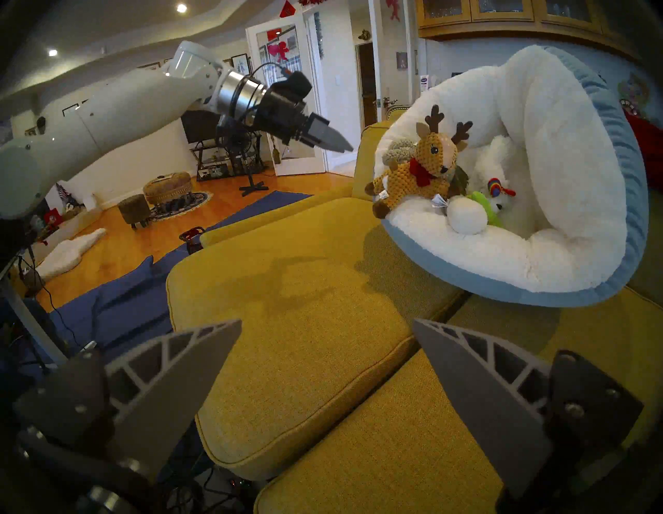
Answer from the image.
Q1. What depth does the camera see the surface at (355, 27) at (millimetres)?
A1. Approx. 2899 millimetres

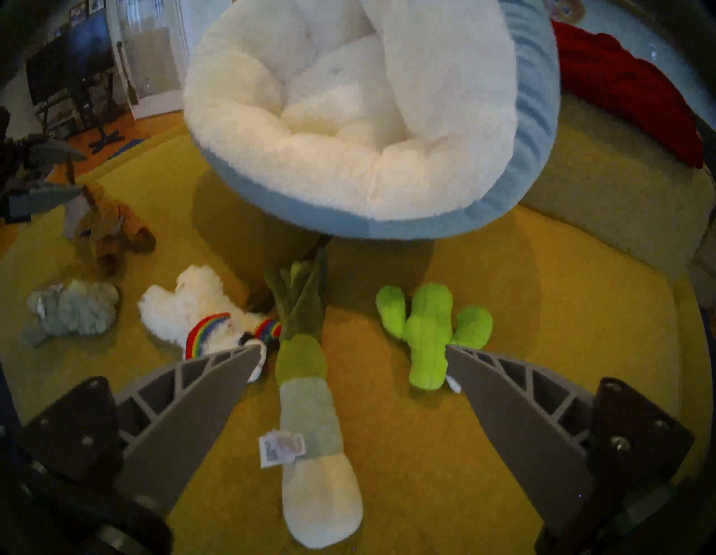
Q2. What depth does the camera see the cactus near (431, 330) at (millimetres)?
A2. Approx. 236 millimetres

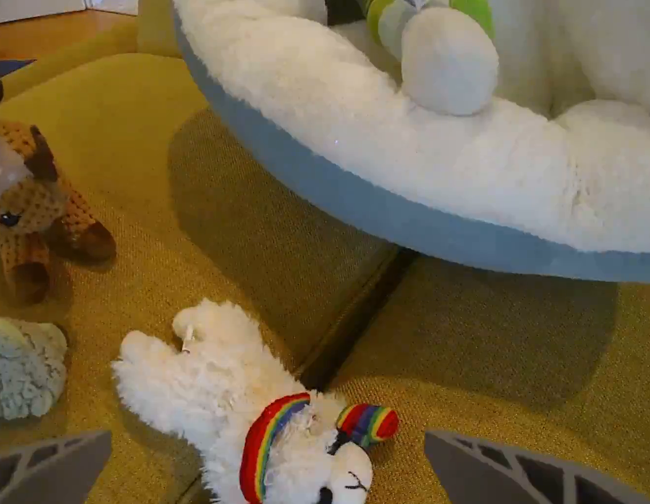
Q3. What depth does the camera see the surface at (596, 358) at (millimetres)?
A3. Approx. 302 millimetres

